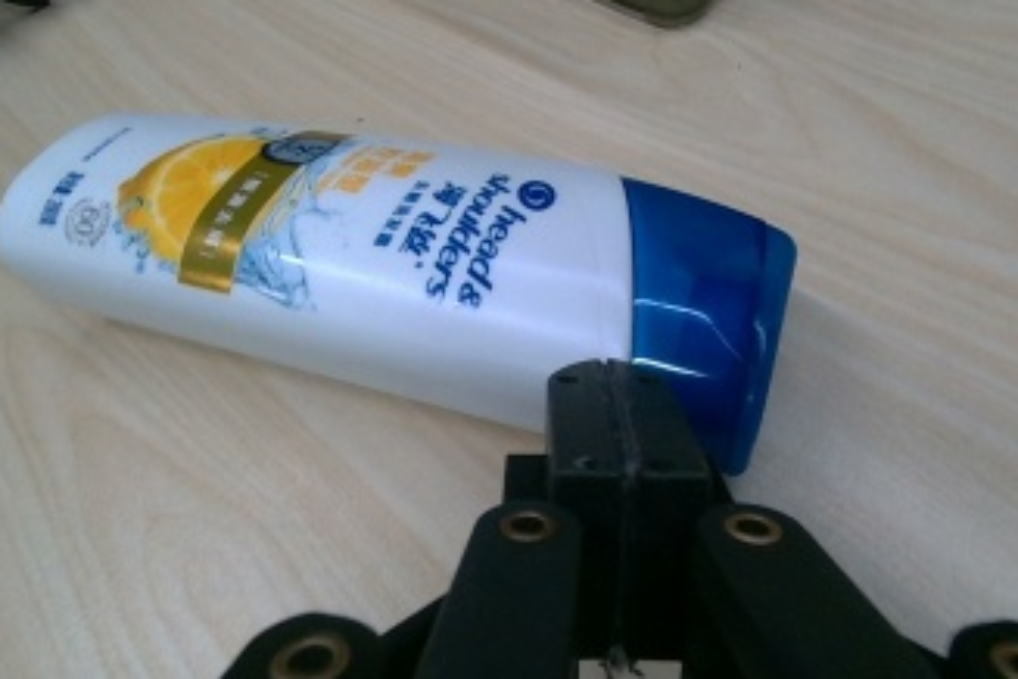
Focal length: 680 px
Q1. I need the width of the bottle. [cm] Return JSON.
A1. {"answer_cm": 5.1}

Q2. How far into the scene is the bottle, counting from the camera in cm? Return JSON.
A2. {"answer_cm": 12.1}

